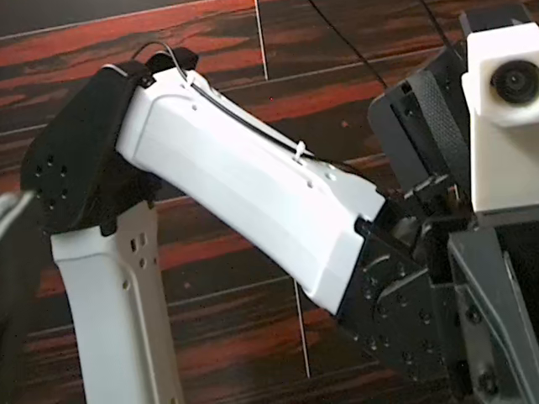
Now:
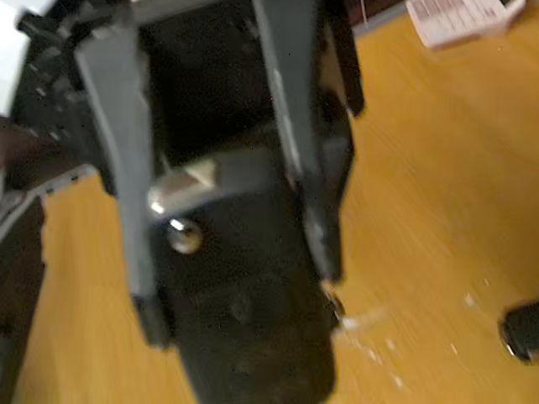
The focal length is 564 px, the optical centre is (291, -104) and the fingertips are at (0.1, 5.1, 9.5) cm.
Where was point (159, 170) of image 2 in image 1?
[537, 338]
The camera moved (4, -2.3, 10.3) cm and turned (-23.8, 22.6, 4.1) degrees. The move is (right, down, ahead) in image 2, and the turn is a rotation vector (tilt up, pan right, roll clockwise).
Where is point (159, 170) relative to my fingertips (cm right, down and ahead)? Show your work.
Match in image 1: (537, 338)
Lens distortion: small, but non-square pixels can throw off triangulation
Depth by eye ≈ 13.8 cm
Right of the camera ≈ -3.3 cm
Down from the camera ≈ 6.3 cm
Offset = (right, down, depth) − fingertips = (-3.3, 6.3, 13.8) − (0.1, 5.1, 9.5) = (-3.4, 1.2, 4.3) cm
Between the fingers? no
